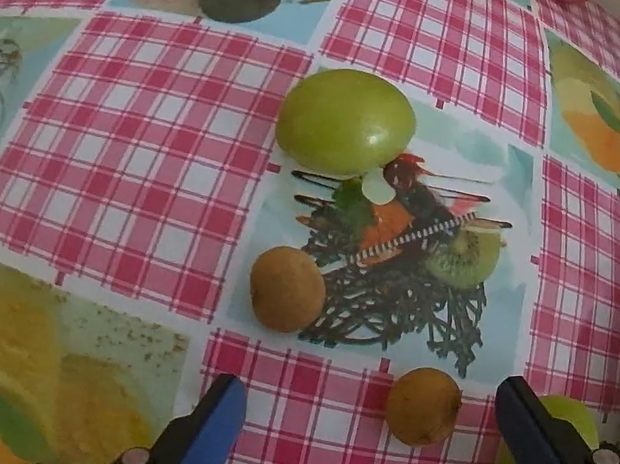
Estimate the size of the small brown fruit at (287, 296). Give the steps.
Real size ≈ 2.6 cm
Endpoints: (287, 247), (287, 332)
Size in the image = 332 − 247 = 85 px
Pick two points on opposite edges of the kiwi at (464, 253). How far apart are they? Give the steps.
Real size ≈ 2.2 cm
Endpoints: (451, 240), (488, 277)
Size in the image = √((488 − 451)² + (277 − 240)²) = 52 px
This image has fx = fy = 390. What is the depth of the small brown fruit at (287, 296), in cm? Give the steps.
Depth = focal length × real size / size in the image = 390 × 2.6 / 85 = 11.9 cm
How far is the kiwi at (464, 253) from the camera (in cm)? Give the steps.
Depth = focal length × real size / size in the image = 390 × 2.2 / 52 = 16.5 cm
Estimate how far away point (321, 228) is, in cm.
14.0
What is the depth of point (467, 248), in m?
0.155
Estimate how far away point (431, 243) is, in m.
0.151
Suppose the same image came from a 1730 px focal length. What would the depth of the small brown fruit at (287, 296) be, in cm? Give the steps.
Depth = focal length × real size / size in the image = 1730 × 2.6 / 85 = 52.9 cm
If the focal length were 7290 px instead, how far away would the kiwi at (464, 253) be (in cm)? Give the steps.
Depth = focal length × real size / size in the image = 7290 × 2.2 / 52 = 308.4 cm
